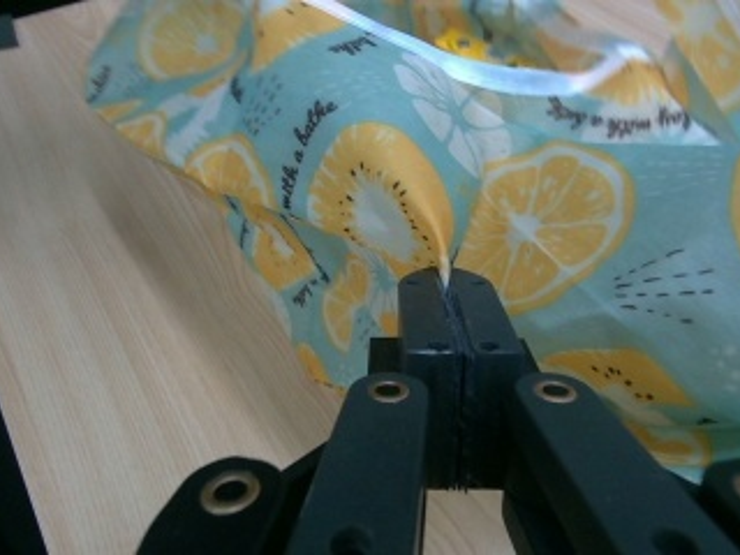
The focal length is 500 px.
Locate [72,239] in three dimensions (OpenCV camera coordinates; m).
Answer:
(-0.160, -0.021, 0.279)

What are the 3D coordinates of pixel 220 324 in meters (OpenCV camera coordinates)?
(-0.072, 0.023, 0.247)

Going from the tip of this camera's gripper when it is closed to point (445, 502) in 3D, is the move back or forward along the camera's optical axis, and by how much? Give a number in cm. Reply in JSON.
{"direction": "forward", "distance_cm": 8.5}

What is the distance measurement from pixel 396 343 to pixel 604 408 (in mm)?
39

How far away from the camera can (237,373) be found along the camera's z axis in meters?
0.233

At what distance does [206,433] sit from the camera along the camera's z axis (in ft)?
0.710

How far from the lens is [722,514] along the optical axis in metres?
0.051

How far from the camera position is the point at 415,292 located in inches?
3.96

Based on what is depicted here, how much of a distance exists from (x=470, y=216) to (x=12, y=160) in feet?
1.000

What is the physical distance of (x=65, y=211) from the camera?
291 mm

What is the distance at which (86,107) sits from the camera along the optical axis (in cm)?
34.6

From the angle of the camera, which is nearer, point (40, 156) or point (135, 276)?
point (135, 276)

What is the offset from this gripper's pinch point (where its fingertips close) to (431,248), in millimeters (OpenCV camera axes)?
(0, -13, 8)

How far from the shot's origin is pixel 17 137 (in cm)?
32.8

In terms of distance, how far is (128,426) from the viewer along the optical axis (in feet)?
0.718

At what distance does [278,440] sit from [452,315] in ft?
0.479

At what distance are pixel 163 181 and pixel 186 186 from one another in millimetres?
15

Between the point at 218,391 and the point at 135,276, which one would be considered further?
the point at 135,276

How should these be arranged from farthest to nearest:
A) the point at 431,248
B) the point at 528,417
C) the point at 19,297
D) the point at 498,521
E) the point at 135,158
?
the point at 135,158 → the point at 19,297 → the point at 498,521 → the point at 431,248 → the point at 528,417

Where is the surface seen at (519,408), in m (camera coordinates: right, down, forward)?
(0.020, 0.018, 0.067)

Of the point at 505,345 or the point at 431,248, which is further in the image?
the point at 431,248

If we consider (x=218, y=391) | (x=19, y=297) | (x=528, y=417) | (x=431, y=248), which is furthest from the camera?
(x=19, y=297)

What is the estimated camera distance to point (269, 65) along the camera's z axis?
15.3cm

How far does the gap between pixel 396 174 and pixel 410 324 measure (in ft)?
0.155

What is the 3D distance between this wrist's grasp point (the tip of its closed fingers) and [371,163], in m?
0.039

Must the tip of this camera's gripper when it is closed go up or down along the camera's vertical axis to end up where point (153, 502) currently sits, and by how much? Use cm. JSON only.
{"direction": "down", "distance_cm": 8.2}

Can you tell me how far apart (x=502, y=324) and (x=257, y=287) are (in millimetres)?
191
